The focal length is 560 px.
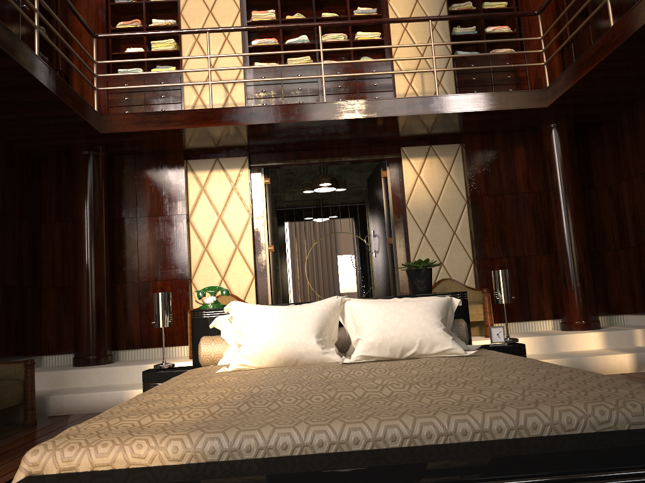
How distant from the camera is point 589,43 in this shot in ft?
17.0

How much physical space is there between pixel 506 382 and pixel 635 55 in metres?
3.31

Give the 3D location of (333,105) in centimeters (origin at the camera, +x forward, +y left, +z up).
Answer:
(475, -9, 115)

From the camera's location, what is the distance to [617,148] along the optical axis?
5184 millimetres

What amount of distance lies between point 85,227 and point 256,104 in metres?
2.01

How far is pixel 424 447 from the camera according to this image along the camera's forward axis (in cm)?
111

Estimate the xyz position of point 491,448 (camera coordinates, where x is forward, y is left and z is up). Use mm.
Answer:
(1073, -325, -397)

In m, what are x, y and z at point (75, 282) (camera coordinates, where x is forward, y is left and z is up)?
(4.80, 2.12, -0.35)

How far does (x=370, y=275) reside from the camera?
7244 mm

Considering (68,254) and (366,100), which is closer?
(366,100)

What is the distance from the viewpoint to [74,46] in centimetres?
558

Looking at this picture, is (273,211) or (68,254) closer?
(68,254)

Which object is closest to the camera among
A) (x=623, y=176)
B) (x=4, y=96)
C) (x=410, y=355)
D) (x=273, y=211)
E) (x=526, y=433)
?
(x=526, y=433)

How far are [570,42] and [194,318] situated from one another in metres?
4.67

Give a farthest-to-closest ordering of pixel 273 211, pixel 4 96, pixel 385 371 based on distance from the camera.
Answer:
pixel 273 211 > pixel 4 96 > pixel 385 371

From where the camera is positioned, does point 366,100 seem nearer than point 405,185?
Yes

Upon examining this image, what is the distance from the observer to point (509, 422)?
1.15 m

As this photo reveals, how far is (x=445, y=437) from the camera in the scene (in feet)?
3.74

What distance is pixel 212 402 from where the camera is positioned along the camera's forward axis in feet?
5.06

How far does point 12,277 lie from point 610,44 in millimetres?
4894

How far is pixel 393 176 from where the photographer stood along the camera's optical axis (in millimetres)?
5582

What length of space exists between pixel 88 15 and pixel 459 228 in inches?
168

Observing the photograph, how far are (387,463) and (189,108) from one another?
16.3 ft
